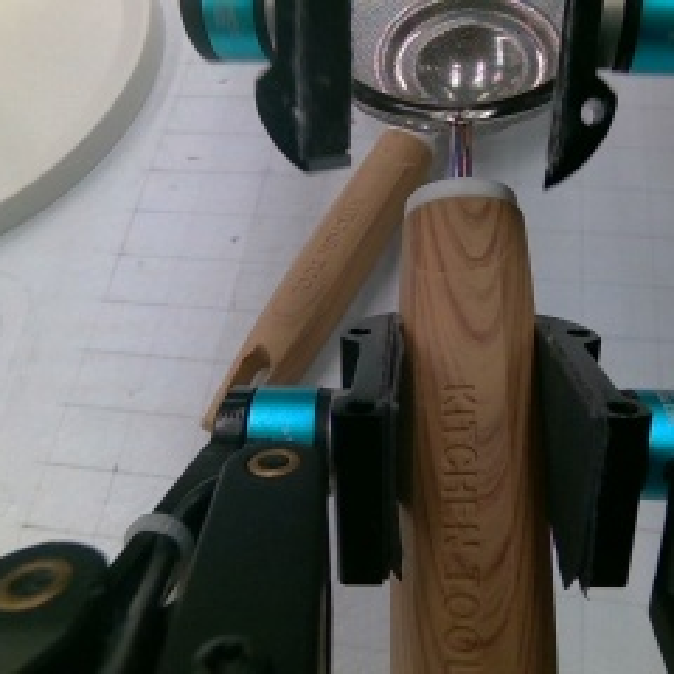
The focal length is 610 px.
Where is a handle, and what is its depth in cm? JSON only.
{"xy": [324, 279], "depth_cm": 19.3}
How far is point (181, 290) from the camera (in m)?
0.21
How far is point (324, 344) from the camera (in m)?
0.20
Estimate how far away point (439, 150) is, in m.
0.23
